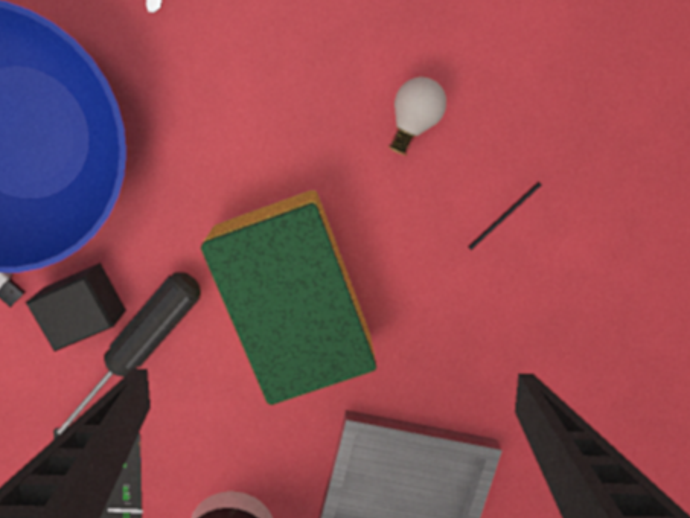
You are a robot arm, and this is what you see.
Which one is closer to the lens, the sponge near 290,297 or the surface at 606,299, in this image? sponge near 290,297
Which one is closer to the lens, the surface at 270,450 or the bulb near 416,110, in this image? bulb near 416,110
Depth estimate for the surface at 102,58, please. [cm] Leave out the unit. 33.0
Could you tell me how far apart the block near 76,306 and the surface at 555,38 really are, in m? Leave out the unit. 0.293
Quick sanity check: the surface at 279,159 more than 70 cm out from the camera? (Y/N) N
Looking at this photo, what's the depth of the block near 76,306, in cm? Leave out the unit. 34.2
